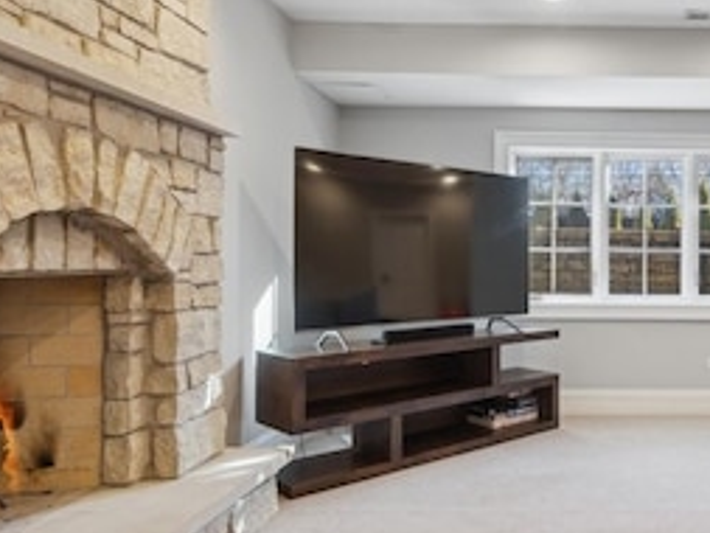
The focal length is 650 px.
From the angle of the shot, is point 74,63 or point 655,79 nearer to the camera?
point 74,63

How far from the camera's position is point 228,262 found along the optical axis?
321 centimetres

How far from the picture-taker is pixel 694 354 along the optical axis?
399 centimetres

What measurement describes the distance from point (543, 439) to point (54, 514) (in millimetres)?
2372

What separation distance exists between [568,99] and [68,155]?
2864mm

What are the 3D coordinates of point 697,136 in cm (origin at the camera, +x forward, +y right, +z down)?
(396, 233, -90)

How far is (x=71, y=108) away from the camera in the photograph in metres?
2.26

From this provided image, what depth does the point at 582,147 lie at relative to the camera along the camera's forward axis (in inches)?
168

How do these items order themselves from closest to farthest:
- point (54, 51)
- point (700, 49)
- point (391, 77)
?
point (54, 51), point (700, 49), point (391, 77)

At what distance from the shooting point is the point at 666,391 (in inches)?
159

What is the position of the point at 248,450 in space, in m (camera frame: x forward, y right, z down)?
(3.02, -0.37, 0.77)

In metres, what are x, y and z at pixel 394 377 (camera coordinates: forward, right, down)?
(3.79, 0.28, 0.62)

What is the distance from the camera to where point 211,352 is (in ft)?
9.54

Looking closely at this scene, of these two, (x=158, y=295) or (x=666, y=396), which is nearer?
(x=158, y=295)

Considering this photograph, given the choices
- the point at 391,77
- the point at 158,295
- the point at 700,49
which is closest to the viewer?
the point at 158,295

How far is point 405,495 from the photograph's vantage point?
306 cm

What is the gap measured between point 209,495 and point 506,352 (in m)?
2.53

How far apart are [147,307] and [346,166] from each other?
3.99 feet

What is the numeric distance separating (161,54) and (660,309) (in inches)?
127

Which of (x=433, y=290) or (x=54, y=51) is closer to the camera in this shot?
(x=54, y=51)

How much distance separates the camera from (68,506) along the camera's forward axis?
2495 mm

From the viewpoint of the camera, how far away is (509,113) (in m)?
4.37

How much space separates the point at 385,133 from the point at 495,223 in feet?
3.75
